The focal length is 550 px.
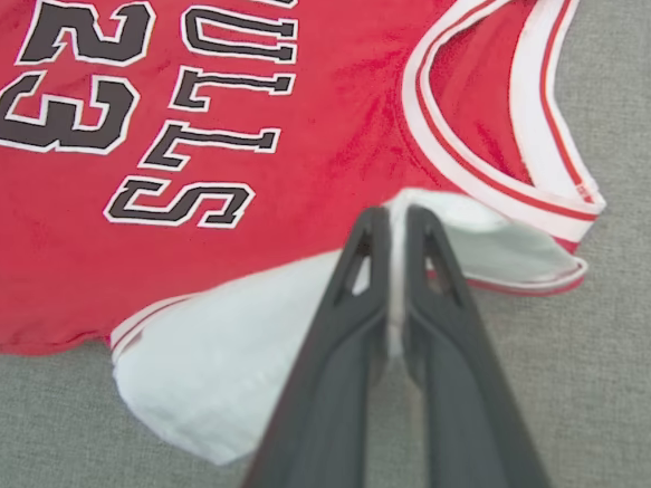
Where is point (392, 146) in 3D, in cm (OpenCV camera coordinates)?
(3.1, -4.6, 25.1)

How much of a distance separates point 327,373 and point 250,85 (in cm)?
22.5

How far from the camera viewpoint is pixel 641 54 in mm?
245

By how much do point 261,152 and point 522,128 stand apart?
0.402 ft

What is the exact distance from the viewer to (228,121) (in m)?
0.27

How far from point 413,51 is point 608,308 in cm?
14.9

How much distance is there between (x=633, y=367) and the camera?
0.700 ft

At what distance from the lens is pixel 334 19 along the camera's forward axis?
0.27 m

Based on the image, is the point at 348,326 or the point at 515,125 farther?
the point at 515,125

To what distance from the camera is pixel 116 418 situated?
0.25 m

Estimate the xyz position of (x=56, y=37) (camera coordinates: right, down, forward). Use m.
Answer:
(-0.144, -0.112, 0.303)

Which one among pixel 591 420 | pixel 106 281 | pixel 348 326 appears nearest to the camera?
pixel 348 326

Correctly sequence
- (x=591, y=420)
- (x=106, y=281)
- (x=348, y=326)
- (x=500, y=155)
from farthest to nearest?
(x=106, y=281) > (x=500, y=155) > (x=591, y=420) > (x=348, y=326)

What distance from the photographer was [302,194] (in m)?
0.25

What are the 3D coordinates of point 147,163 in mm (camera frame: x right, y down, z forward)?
(-84, -39, 272)

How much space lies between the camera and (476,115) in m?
0.25

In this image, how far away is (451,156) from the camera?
0.24 metres

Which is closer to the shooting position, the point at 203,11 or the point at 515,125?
the point at 515,125

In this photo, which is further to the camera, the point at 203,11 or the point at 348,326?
the point at 203,11

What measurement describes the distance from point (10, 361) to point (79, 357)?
33mm

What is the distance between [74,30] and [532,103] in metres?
0.24

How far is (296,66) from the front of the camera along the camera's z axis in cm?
27.1

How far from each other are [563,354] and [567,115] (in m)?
0.11
